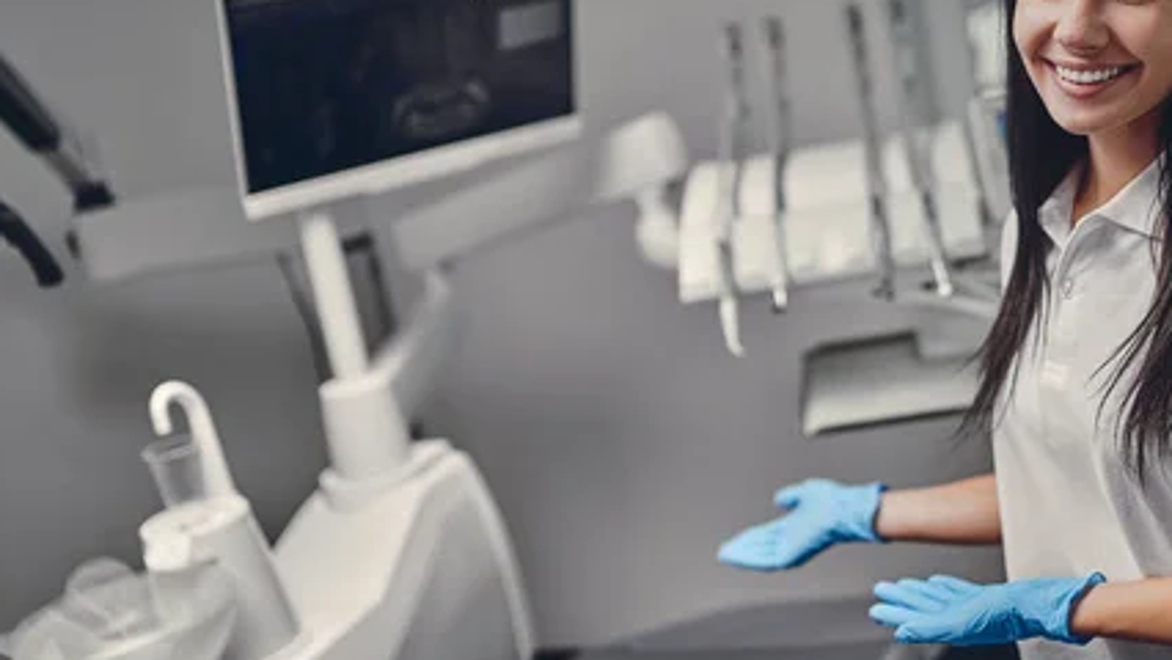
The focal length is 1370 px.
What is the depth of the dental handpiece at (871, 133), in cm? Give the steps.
Edge pixels: (854, 2), (888, 301)
Physical span ≈ 39.5 cm
Span in pixels = √((888 - 854)² + (301 - 2)²) = 301 px
Depth = focal length × physical span / span in pixels = 1370 × 39.5 / 301 = 179.8 cm
